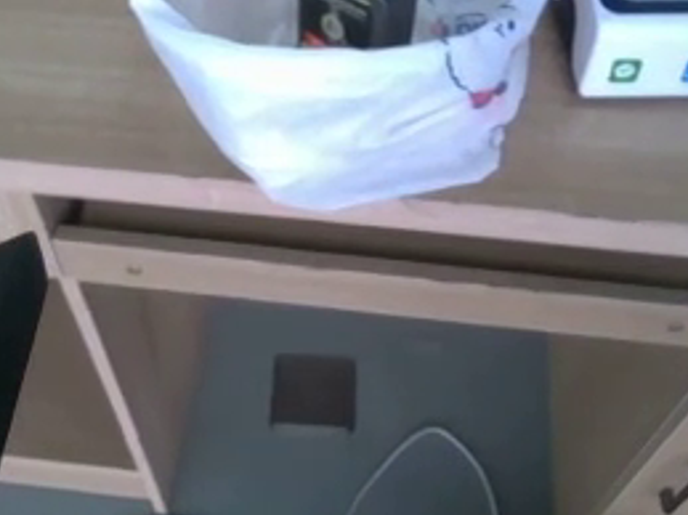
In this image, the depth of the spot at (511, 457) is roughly 1.168 meters.
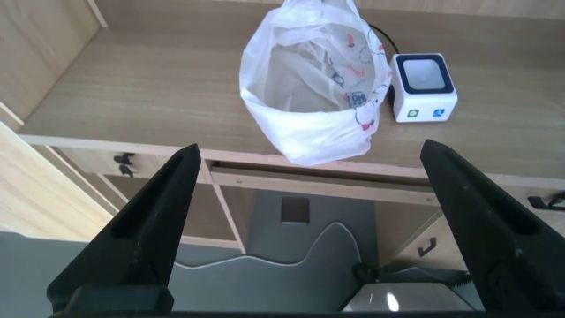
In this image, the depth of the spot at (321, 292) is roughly 1.024 meters.
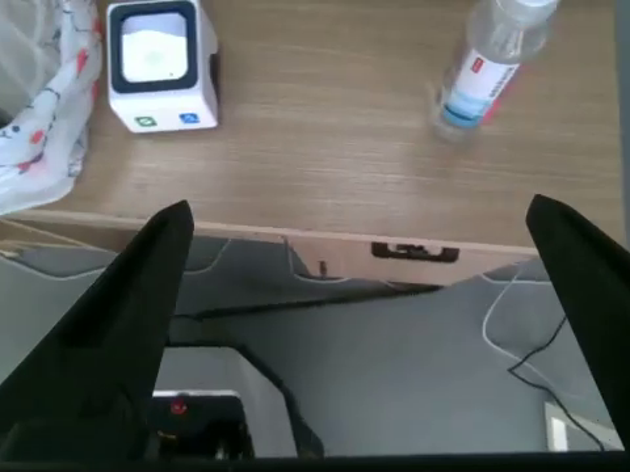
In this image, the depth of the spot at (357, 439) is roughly 1.053 meters.
